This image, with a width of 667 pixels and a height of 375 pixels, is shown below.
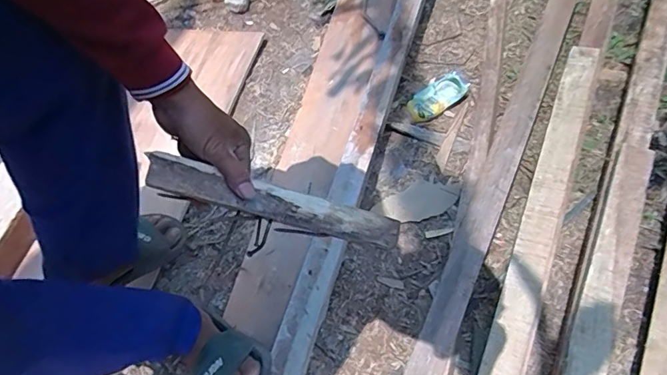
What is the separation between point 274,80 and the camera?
118.5cm

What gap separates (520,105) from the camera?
0.884 metres

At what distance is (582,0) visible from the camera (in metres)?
1.077

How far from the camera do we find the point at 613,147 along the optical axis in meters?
0.817

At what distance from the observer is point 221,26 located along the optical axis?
4.380 ft

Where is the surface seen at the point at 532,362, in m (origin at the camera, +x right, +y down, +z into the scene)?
(0.323, 0.283, 0.733)

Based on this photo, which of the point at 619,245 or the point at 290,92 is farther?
the point at 290,92

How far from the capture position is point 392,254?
35.24 inches

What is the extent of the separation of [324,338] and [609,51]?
0.878 metres

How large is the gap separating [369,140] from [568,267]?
0.437 metres

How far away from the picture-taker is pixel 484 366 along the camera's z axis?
2.198 ft

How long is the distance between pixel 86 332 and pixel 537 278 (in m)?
0.625

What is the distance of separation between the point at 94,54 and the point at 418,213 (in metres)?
0.650

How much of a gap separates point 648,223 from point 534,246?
0.875ft

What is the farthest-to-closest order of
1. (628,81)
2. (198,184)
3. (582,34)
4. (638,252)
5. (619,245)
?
(582,34) > (628,81) > (638,252) > (619,245) > (198,184)

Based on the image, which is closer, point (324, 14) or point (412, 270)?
point (412, 270)

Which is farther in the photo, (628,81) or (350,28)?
(350,28)

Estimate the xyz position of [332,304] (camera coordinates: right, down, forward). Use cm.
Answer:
(-0.1, 21.6, 86.4)

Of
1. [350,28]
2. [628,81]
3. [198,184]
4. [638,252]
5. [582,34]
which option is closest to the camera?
[198,184]

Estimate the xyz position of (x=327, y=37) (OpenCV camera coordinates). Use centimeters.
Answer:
(-1.4, -39.5, 123.0)

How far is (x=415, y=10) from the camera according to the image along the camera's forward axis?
1.093 meters

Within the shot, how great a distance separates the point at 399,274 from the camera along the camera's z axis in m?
0.871

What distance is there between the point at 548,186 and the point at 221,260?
2.083 ft
